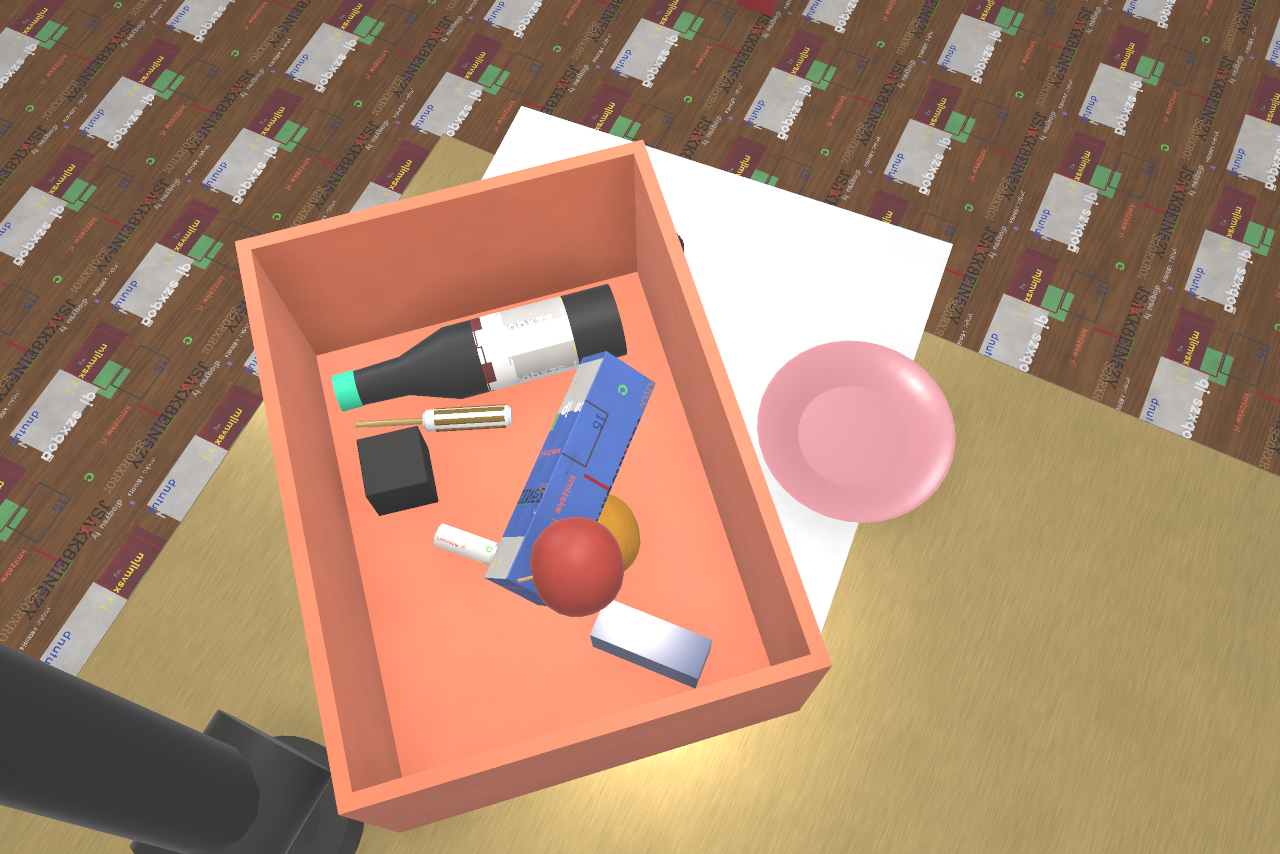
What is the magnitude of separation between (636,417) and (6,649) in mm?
439

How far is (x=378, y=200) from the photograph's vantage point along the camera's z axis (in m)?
2.110

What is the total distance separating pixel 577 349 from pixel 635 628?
22.7cm

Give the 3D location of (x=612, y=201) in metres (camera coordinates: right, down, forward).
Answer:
(-0.021, -0.173, 0.874)

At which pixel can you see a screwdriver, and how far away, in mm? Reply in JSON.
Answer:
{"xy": [454, 419], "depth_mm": 910}

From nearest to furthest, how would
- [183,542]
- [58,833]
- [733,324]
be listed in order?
1. [58,833]
2. [183,542]
3. [733,324]

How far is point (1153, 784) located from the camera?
815 millimetres

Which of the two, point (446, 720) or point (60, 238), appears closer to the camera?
point (446, 720)

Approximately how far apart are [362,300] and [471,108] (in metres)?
1.393

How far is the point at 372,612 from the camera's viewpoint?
0.867 meters

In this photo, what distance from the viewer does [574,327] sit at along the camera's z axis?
895 millimetres

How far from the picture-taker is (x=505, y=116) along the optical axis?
2.181 m

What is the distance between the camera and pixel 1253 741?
0.826 meters

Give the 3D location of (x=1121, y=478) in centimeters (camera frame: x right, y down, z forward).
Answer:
(38.3, 4.1, 90.6)

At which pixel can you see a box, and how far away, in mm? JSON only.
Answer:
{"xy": [573, 462], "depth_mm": 796}

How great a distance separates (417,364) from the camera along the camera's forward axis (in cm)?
89.2

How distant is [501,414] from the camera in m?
0.911

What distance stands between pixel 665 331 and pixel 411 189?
0.285 m

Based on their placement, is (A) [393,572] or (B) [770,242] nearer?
(A) [393,572]
